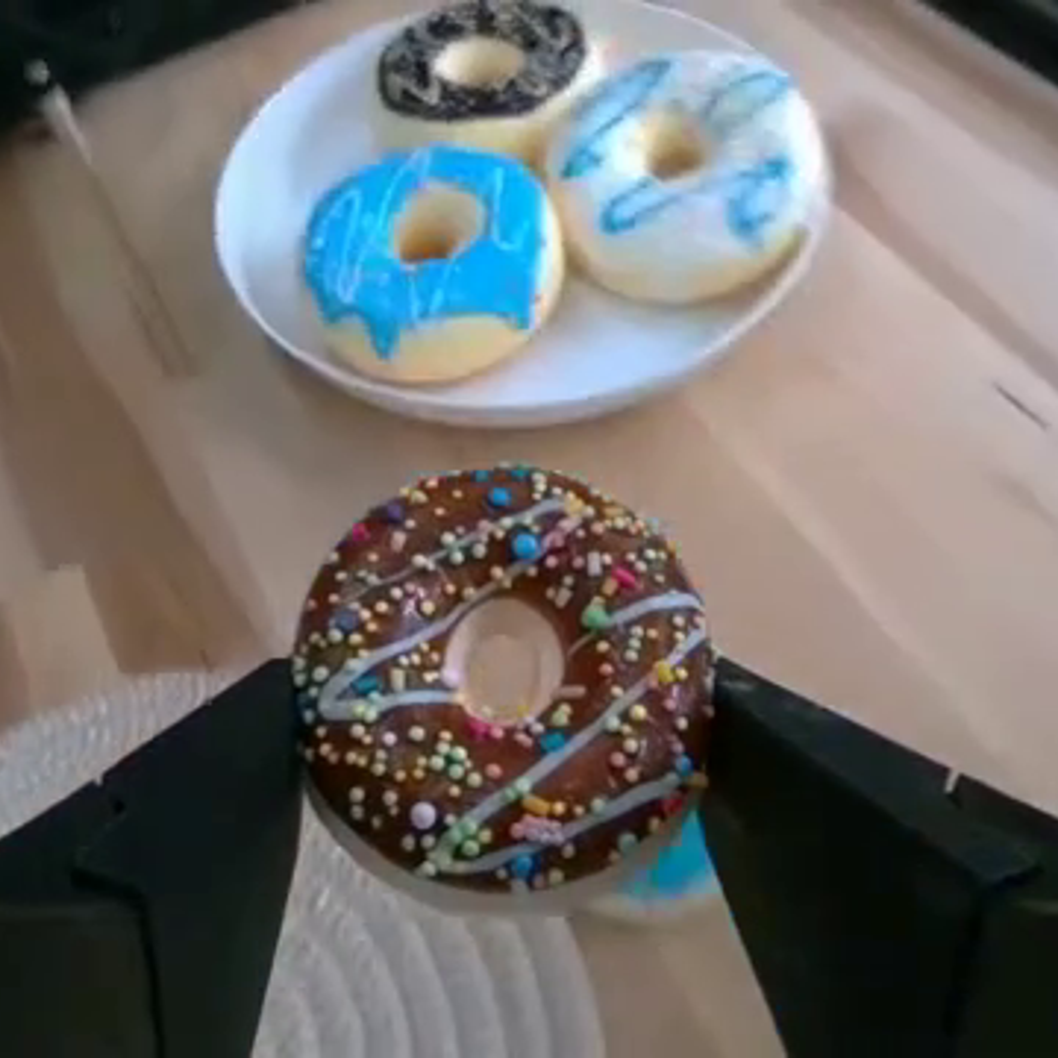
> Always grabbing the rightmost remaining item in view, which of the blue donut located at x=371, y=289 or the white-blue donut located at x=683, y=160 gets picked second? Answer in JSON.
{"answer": "the blue donut"}
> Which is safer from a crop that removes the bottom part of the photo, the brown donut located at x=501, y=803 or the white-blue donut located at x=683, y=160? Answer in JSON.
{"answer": "the white-blue donut"}
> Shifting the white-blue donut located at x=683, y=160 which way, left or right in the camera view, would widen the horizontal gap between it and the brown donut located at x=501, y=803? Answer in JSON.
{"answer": "right"}
